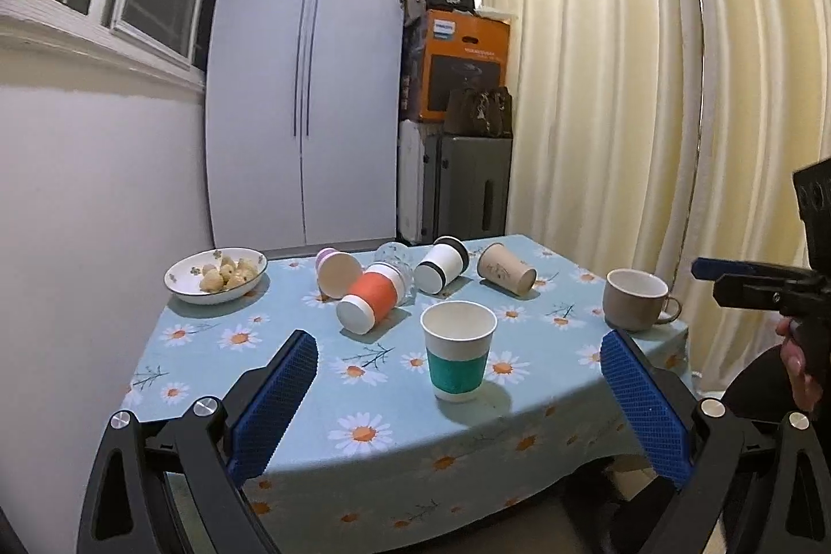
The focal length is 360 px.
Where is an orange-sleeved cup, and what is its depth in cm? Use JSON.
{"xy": [381, 287], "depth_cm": 47.1}
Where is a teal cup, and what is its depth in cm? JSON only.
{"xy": [457, 329], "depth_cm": 36.2}
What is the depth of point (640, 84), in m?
1.00
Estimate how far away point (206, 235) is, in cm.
143.9
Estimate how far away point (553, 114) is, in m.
1.37
